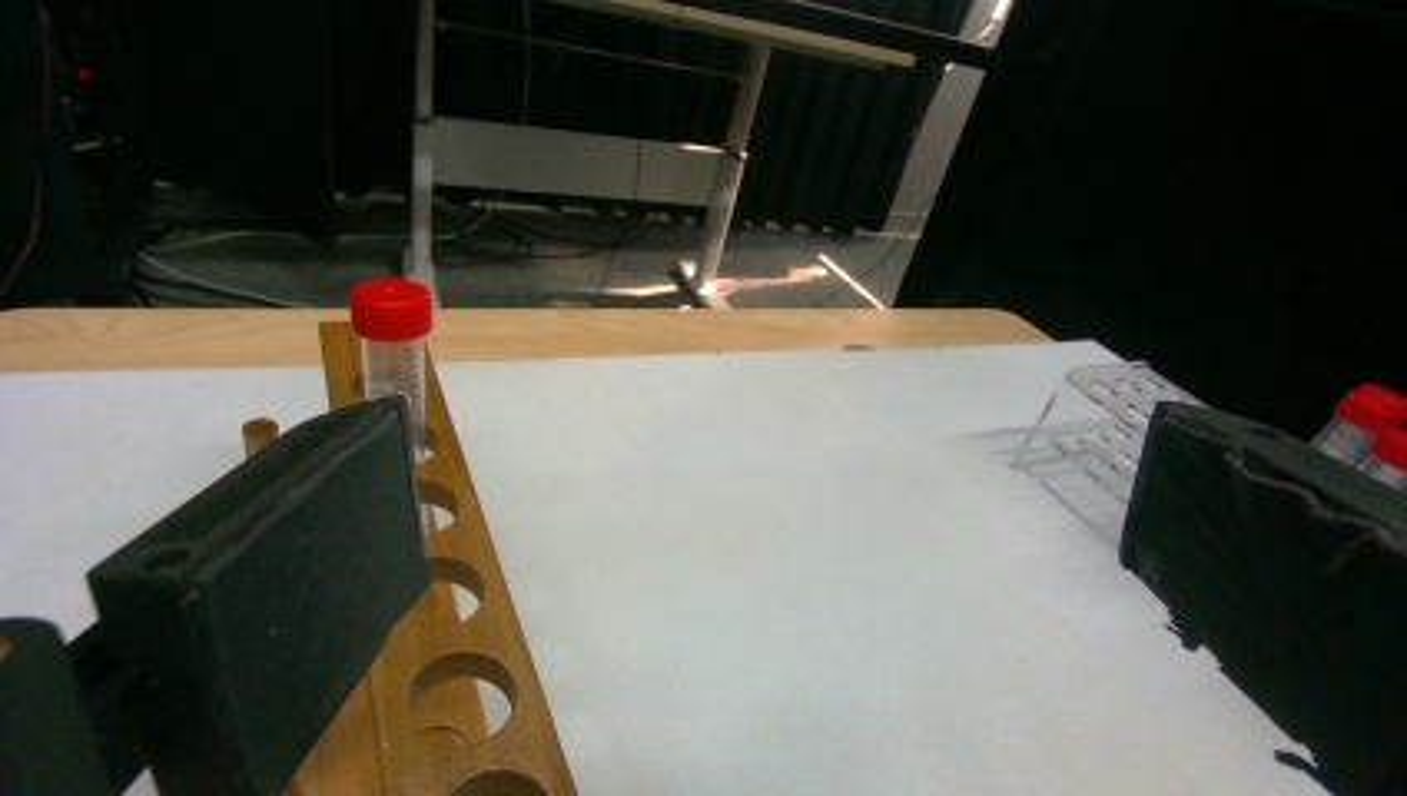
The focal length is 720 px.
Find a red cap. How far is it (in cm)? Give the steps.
Position in the image: (393, 303)
Edges: (353, 310), (429, 310)
Span in pixels = 429 - 353 = 76 px
Physical span: about 1.9 cm
Distance from the camera = focal length * physical span / span in pixels = 720 * 1.9 / 76 = 18.0 cm
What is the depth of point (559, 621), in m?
0.279
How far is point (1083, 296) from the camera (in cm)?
135.3
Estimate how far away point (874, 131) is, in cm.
245.5
